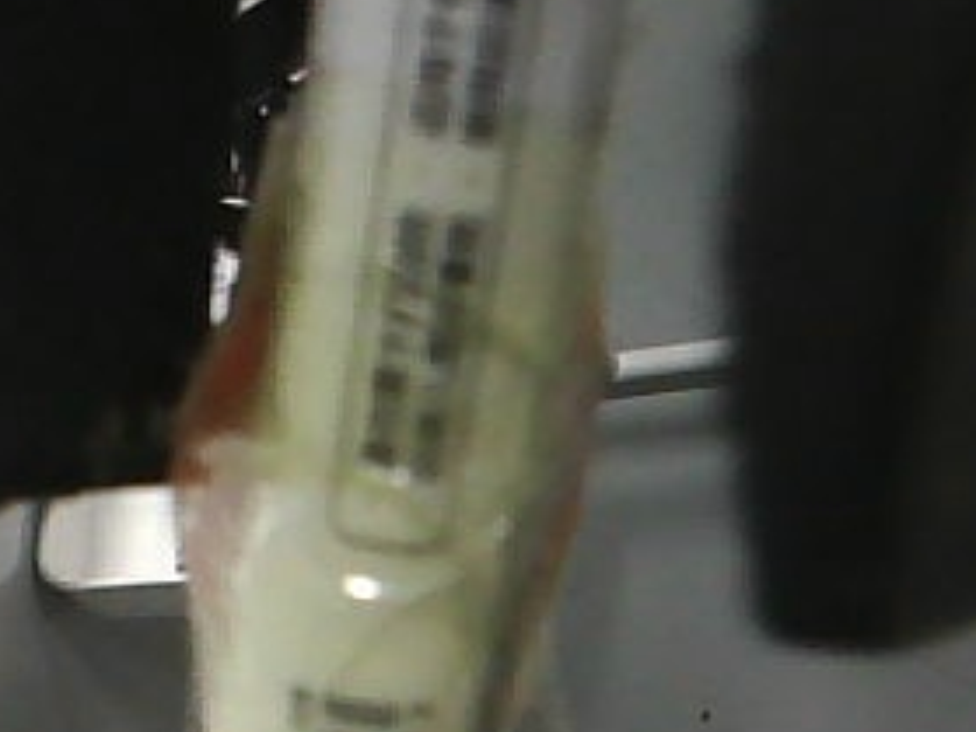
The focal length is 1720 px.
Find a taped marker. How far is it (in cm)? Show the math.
Position in the image: (386, 653)
Edge pixels: (182, 511), (553, 597)
Apparent size = √((553 - 182)² + (597 - 511)²) = 381 px
Real size ≈ 1.8 cm
Distance from the camera = focal length × real size / apparent size = 1720 × 1.8 / 381 = 8.1 cm
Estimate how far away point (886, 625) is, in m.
0.074
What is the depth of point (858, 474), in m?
0.066
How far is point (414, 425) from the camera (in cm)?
7.5
